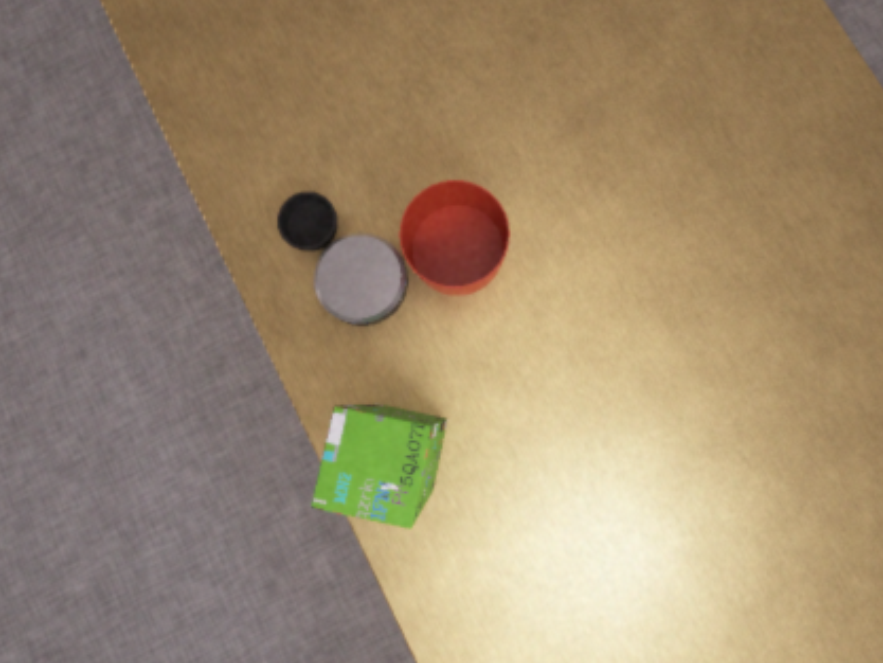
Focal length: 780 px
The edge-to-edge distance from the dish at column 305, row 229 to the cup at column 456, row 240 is 7.0 cm.
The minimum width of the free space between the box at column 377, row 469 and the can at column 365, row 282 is 7.3 cm.
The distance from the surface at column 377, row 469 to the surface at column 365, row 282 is 24.1 cm.
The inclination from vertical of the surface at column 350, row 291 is 90°.
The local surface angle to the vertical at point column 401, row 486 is 90°.
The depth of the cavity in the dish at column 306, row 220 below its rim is 1.9 cm.
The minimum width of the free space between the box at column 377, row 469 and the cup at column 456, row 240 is 11.0 cm.
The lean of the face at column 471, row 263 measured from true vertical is 90°.
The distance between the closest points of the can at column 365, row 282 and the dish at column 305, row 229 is 0.6 cm.
